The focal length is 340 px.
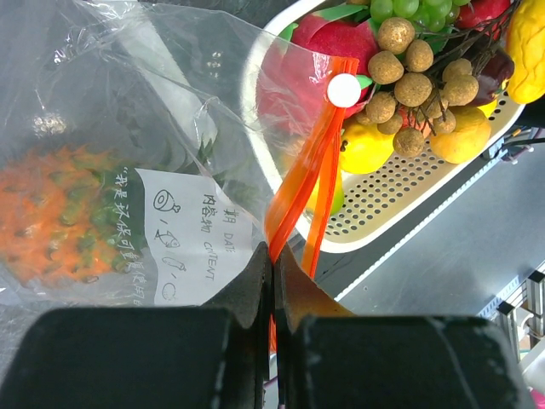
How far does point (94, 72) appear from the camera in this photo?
27.3cm

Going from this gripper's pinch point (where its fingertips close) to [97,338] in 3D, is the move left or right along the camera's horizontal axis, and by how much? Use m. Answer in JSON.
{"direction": "left", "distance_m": 0.016}

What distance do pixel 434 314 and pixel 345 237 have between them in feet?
1.353

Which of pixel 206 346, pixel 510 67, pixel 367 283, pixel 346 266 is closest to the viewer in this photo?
pixel 206 346

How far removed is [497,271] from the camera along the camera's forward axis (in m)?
0.700

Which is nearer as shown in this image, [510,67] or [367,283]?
[510,67]

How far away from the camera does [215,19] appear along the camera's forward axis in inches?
11.55

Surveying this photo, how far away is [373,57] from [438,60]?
66 millimetres

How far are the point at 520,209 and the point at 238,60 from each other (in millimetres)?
652

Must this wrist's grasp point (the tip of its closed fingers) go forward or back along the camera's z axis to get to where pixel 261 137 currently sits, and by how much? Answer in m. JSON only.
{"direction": "forward", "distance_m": 0.144}

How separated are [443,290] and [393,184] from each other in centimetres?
34.7

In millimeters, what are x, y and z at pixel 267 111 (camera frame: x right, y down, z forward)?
(-8, -82, 287)

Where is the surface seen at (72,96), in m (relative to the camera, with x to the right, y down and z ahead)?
(-0.169, -0.090, 0.272)

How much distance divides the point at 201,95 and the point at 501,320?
824 millimetres

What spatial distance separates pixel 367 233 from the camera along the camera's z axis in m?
0.362

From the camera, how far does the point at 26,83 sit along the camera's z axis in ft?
0.840

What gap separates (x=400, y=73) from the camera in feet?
0.856

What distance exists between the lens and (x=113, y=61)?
275mm

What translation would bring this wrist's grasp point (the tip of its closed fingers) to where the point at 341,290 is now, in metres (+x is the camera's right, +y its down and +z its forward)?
(0.096, 0.107, 0.346)

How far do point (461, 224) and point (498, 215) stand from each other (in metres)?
0.110

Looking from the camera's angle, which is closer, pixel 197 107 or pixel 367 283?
pixel 197 107

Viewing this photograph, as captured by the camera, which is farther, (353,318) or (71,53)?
(71,53)

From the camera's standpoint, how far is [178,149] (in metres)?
0.321

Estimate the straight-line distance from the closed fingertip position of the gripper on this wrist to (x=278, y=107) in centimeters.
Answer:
16.9

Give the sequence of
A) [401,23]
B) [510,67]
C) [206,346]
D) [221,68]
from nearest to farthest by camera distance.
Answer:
[206,346] < [401,23] < [221,68] < [510,67]

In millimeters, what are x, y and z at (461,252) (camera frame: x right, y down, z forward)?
(341, 86, 612)

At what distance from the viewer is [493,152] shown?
1.804 ft
